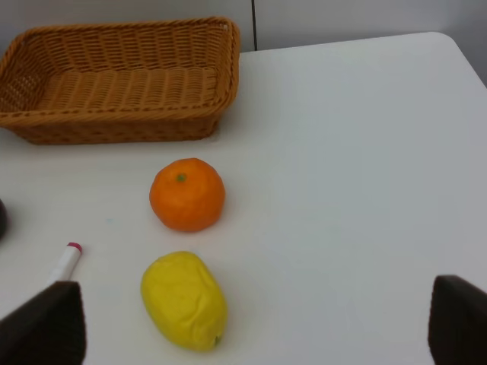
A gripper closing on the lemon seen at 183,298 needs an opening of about 55 millimetres.
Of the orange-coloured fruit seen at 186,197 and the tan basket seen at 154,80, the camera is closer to the orange-coloured fruit.
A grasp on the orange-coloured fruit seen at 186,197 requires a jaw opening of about 69 millimetres.
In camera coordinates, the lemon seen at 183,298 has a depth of 346 millimetres.
